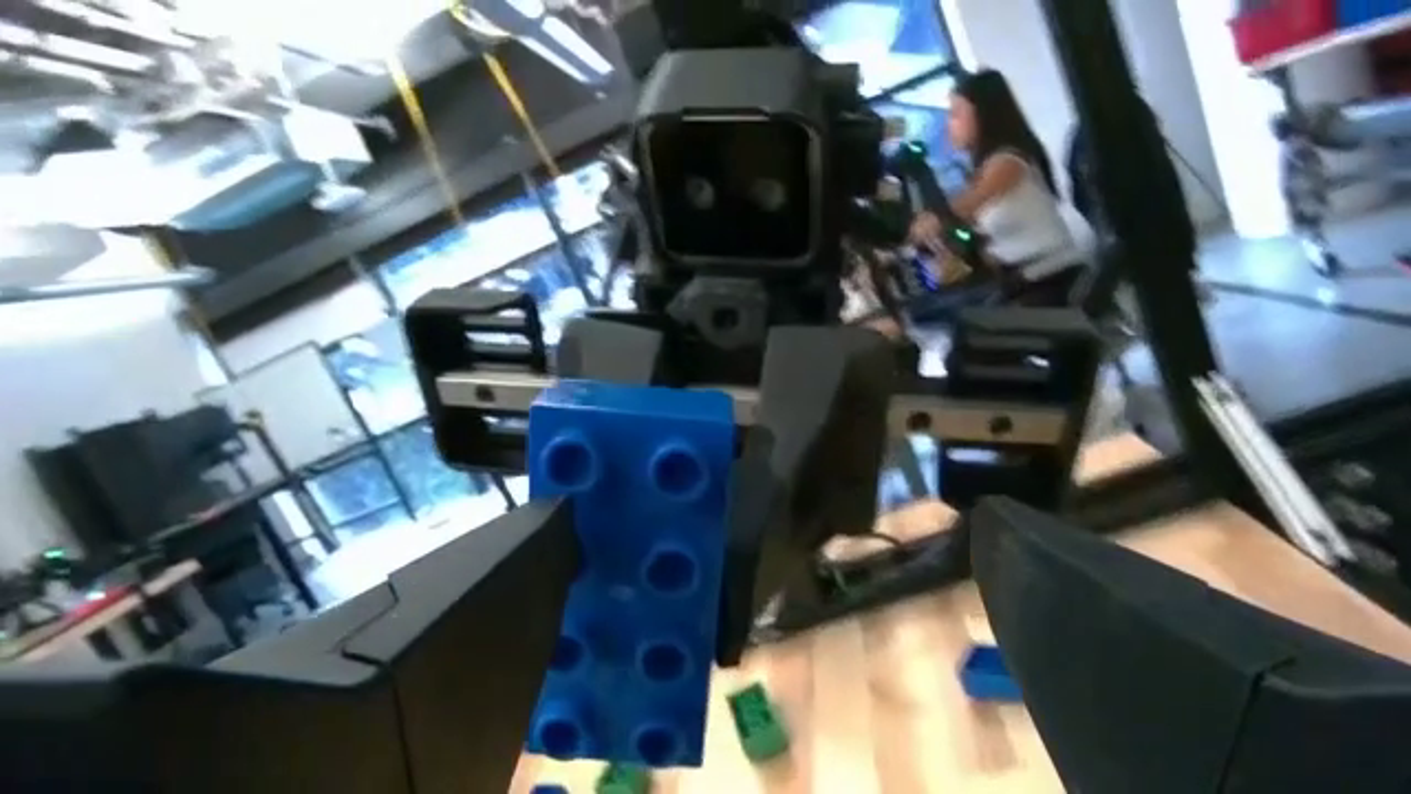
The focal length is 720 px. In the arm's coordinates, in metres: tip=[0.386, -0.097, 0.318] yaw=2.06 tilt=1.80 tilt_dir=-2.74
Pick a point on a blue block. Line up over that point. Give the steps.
Blue block: at (629, 442)
Spot straight below the gripper: (777, 527)
Gap right in the image ~ -0.017 m
Gap up in the image ~ 0.001 m
Image right, in the arm's axes = (cos(yaw), sin(yaw)) = (cos(2.06), sin(2.06)) = (-0.470, 0.883)
Image up, in the arm's axes = (-sin(yaw), cos(yaw)) = (-0.883, -0.470)
Move = gap right * image right + gap up * image up = -0.017 * (-0.470, 0.883) + 0.001 * (-0.883, -0.470) = (0.007, -0.015) m
Goal = tip + move = (0.386, -0.097) + (0.007, -0.015) = (0.393, -0.112) m
Length of the move = sqrt(0.007**2 + (-0.015)**2) = 0.017 m
Lined up before the move (within 0.02 m)? 0.017 < 0.02, so yes
